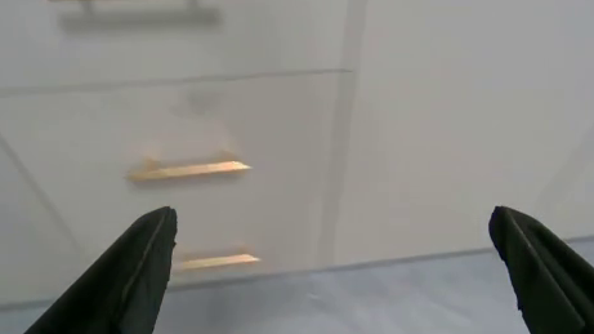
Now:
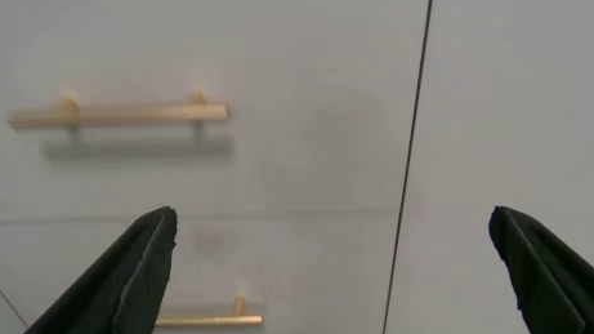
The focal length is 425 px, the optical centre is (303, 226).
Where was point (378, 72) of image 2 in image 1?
out of view
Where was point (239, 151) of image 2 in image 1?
[223, 21]
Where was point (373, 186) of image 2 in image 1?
[323, 49]
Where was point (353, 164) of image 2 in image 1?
[309, 31]
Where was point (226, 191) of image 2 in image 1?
[213, 56]
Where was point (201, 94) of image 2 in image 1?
out of view
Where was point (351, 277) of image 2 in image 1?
[307, 130]
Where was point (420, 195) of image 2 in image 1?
[357, 56]
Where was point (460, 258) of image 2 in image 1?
[387, 109]
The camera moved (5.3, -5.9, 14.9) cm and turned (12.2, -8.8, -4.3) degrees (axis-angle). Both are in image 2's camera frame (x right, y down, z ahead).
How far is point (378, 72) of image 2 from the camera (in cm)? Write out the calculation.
Match in image 1: out of view, so can't triangulate
Estimated depth ≈ 30.7 cm
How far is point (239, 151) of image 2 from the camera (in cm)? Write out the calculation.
Match in image 1: (223, 21)
Lens distortion: small
Corrected for the turn = (223, 21) rotated by (-12.2, 8.8, 4.3) degrees = (304, 123)
Disparity in x = 304 - 239 = 65 px
Pixels from centre = 304 - 303 = 1 px
Depth = (focal length · move right - pixels from centre · move ahead) / disparity = (425 · 5.3 - 1 · 14.9) / 65 = (2252.5 - 14.9) / 65 = 2237.6 / 65 = 34.4 cm
